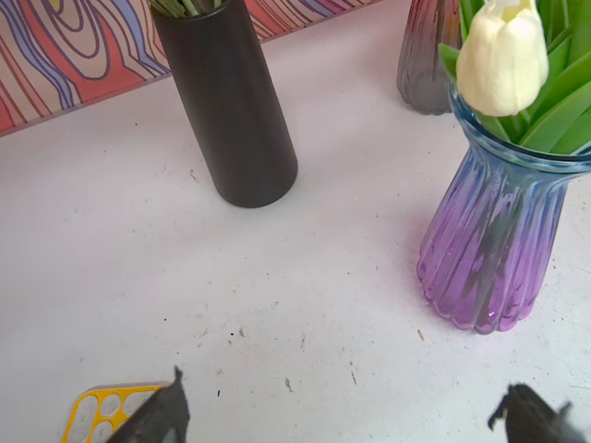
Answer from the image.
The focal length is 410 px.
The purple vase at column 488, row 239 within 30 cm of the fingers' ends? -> yes
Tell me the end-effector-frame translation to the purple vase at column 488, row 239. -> 10.0 cm to the right, 6.8 cm down, 16.5 cm forward
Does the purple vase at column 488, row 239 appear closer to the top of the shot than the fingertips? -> yes
